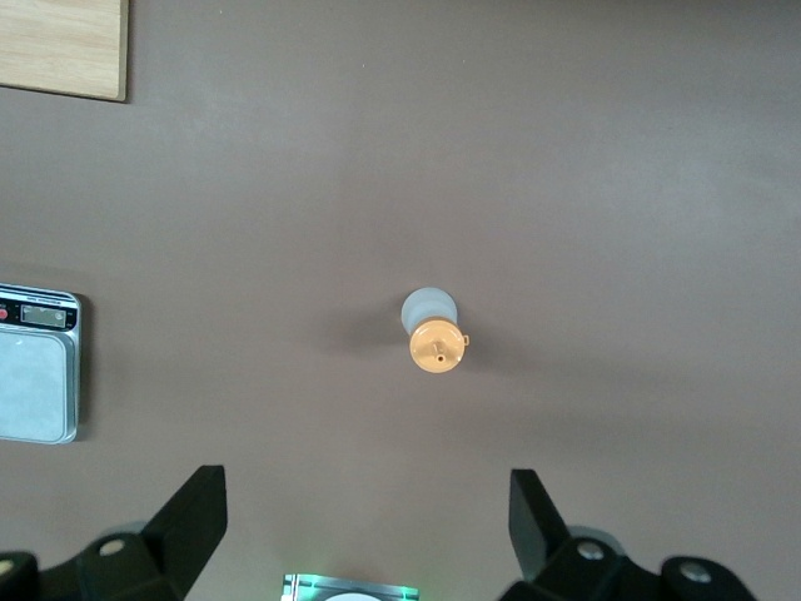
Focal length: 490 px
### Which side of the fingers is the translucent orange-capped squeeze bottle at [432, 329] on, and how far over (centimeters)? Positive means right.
+4.1

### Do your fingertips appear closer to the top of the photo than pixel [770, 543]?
yes

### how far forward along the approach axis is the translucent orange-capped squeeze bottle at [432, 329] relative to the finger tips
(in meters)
0.303

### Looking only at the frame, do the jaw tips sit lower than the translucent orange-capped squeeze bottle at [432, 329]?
yes

